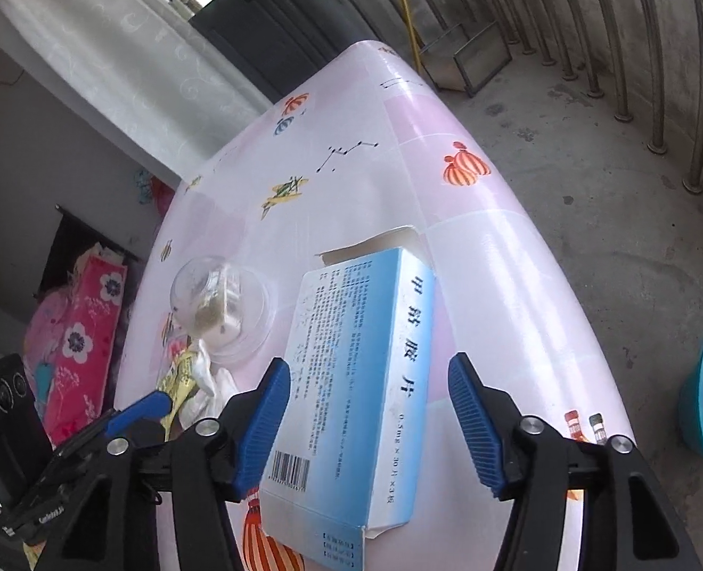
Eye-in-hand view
sensor-to-point at (487, 190) distance (centimeters)	19
sensor-to-point at (359, 235) distance (centimeters)	24
measured depth of the point at (440, 345) (centimeters)	16
